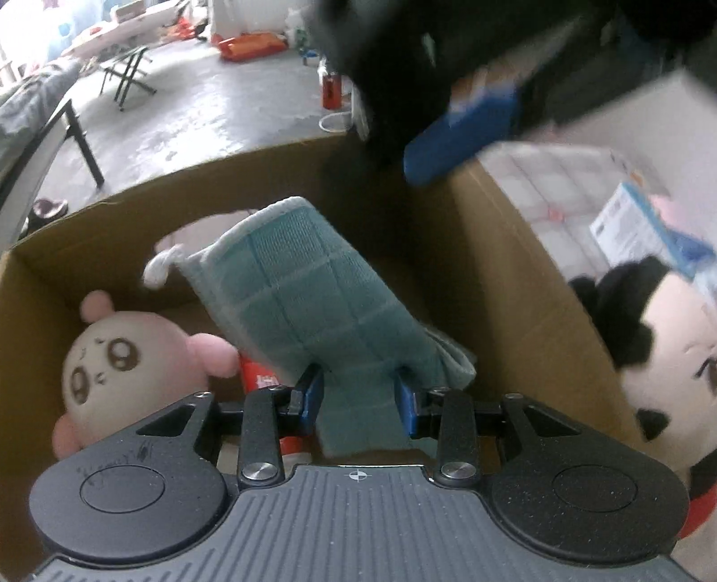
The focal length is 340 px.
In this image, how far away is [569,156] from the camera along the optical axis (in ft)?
1.124

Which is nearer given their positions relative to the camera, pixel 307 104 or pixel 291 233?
pixel 291 233

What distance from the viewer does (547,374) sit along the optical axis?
116 mm

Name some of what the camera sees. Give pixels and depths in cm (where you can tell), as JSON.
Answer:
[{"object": "black-and-white plush", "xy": [663, 358]}, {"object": "folded teal cloth", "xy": [314, 309], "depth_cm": 11.9}, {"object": "open cardboard box", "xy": [516, 278], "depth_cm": 12.7}]

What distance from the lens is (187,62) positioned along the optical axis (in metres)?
1.535

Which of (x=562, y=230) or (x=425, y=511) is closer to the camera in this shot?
(x=425, y=511)

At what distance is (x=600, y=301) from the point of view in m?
0.134

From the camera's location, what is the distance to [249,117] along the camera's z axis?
1.101 metres

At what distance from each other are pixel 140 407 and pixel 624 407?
0.687 ft

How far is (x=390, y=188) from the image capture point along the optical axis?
198 mm

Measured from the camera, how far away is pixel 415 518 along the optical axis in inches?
1.95

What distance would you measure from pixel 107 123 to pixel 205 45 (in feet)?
3.711

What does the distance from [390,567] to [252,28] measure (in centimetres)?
231.2

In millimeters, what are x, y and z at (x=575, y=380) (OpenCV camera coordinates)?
(78, 31, 102)

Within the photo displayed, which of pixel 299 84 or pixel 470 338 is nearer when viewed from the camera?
pixel 470 338

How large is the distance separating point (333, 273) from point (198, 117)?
1.395m

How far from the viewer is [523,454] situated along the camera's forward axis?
2.49 inches

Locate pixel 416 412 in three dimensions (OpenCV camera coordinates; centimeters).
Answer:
(1.6, 3.4, 9.5)
